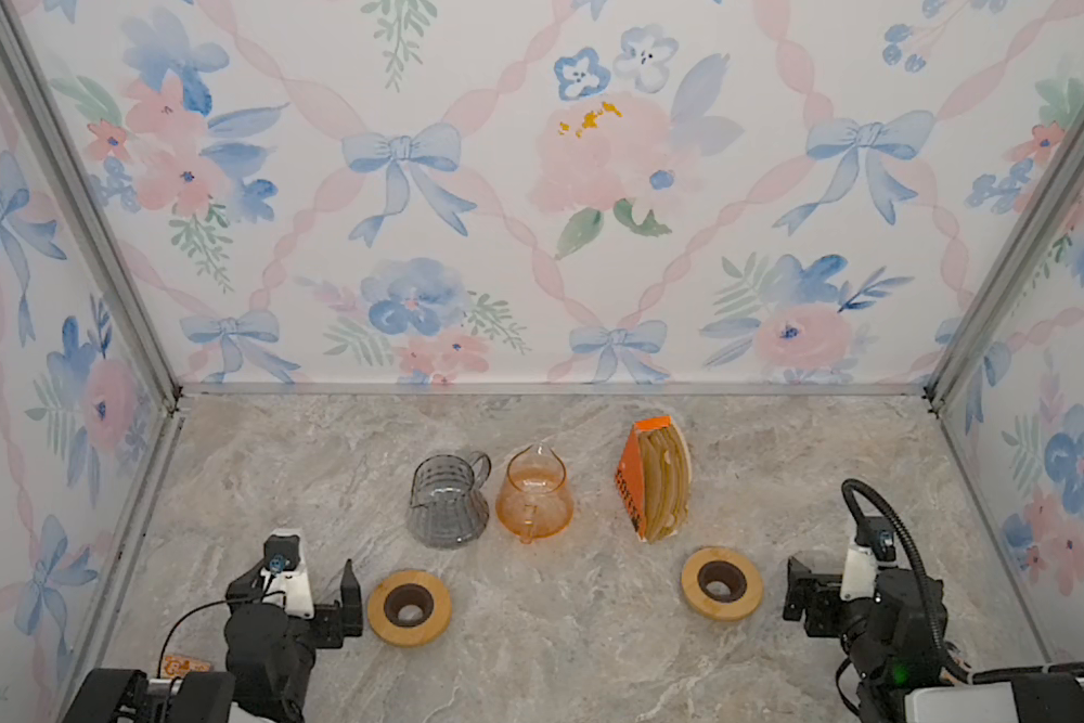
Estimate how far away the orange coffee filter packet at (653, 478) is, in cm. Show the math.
Opposite edges: (653, 414), (653, 542)
Real size ~ 16.8 cm
Apparent size = 542 - 414 = 128 px
Focal length ~ 810 px
Distance = focal length * real size / apparent size = 810 * 16.8 / 128 = 106.3 cm
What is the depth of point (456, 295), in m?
1.161
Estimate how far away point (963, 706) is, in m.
0.632
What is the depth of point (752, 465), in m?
1.160
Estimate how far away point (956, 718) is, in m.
0.638
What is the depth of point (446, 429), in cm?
120.3
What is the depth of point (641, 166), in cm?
102.0
